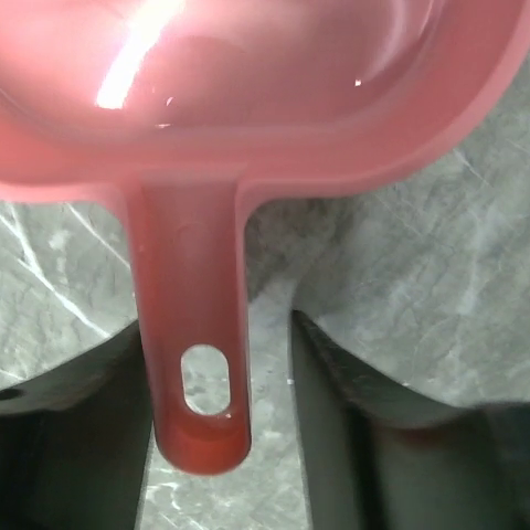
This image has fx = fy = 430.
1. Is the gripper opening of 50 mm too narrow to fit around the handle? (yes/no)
no
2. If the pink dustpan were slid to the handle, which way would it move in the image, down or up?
down
